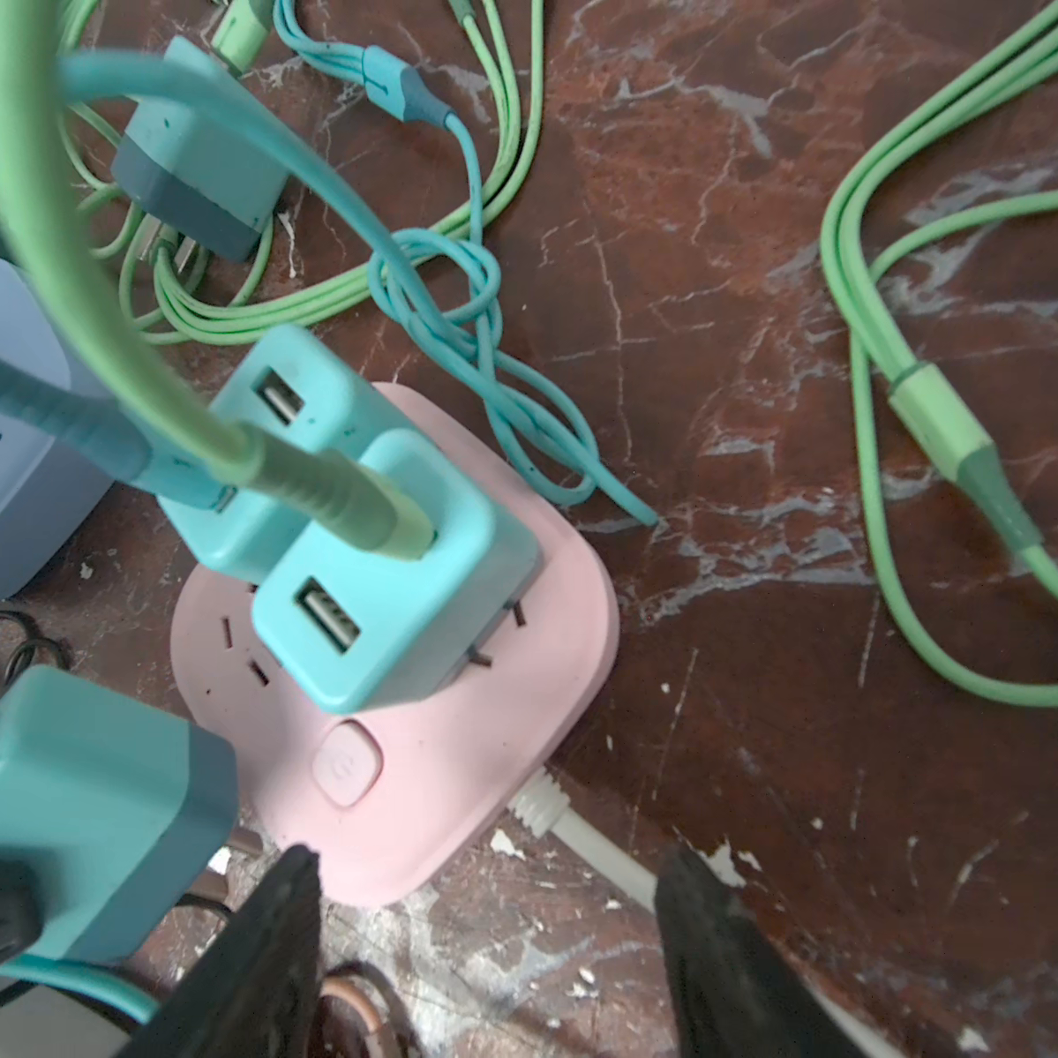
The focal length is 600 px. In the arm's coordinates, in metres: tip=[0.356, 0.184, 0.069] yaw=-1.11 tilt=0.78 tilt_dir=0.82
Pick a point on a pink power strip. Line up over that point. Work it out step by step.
Pink power strip: pixel (382, 787)
Where the gripper would land: (525, 829)
Error right in the image ~ -0.032 m
Error up in the image ~ 0.007 m
Image right, in the arm's axes = (cos(yaw), sin(yaw)) = (cos(-1.11), sin(-1.11)) = (0.445, -0.896)
Image up, in the arm's axes = (-sin(yaw), cos(yaw)) = (0.896, 0.445)
Move = error right * image right + error up * image up = -0.032 * (0.445, -0.896) + 0.007 * (0.896, 0.445) = (-0.008, 0.032) m
New position = tip + move = (0.356, 0.184) + (-0.008, 0.032) = (0.348, 0.216) m
Length of the move = sqrt((-0.008)**2 + 0.032**2) = 0.033 m
Lined up before moving (within 0.02 m)? 0.033 >= 0.02, so no
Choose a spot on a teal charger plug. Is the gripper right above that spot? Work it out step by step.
Teal charger plug: pixel (371, 626)
Where the gripper would land: (525, 829)
Error right in the image ~ -0.010 m
Error up in the image ~ 0.035 m
Image right, in the arm's axes = (cos(yaw), sin(yaw)) = (cos(-1.11), sin(-1.11)) = (0.445, -0.896)
Image up, in the arm's axes = (-sin(yaw), cos(yaw)) = (0.896, 0.445)
Move = error right * image right + error up * image up = -0.010 * (0.445, -0.896) + 0.035 * (0.896, 0.445) = (0.027, 0.025) m
New position = tip + move = (0.356, 0.184) + (0.027, 0.025) = (0.383, 0.209) m
Length of the move = sqrt(0.027**2 + 0.025**2) = 0.037 m
Lined up (within 0.02 m)? 0.037 >= 0.02, so no
